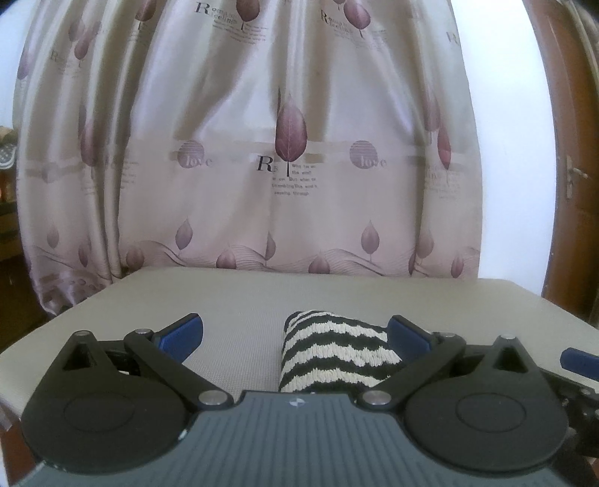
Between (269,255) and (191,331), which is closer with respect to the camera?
(191,331)

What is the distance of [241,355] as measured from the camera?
36.8cm

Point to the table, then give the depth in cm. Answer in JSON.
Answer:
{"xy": [231, 300], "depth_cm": 55.3}

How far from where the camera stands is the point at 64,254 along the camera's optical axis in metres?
0.733

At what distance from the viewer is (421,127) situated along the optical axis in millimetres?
639

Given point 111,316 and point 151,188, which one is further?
point 151,188

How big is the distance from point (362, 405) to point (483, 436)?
0.031 m

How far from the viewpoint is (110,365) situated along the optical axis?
0.063m

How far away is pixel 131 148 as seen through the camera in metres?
0.600

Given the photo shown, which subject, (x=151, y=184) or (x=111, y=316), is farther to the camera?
(x=151, y=184)

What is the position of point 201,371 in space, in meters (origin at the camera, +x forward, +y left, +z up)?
(0.325, 0.123, -0.159)

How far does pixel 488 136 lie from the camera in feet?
2.224

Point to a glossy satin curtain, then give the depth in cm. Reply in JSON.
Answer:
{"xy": [262, 168], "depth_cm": 69.1}

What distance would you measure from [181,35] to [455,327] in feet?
3.151

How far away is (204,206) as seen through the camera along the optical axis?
72.0 cm

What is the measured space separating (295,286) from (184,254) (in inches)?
13.29

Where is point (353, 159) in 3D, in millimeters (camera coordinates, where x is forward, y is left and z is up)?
(690, -147, 231)

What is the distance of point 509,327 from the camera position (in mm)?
431

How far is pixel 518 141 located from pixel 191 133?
104.2 centimetres
